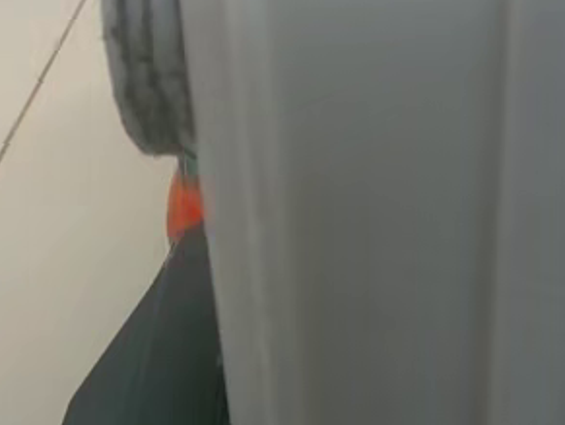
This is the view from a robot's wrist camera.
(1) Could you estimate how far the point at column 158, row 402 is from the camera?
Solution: It's roughly 6.3 cm from the lens.
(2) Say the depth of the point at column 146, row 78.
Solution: Looks like 6.3 cm.
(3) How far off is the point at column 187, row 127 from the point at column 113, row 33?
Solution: It comes to 1.0 cm.
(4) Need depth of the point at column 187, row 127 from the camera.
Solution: It's roughly 6.4 cm from the lens.
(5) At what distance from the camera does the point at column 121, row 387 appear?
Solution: It's about 6.5 cm away.
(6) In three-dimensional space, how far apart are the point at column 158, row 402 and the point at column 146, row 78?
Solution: Roughly 2.6 cm.
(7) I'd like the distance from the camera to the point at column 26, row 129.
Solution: It's 42.3 cm away.
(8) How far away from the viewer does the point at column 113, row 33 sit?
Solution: The depth is 6.3 cm.
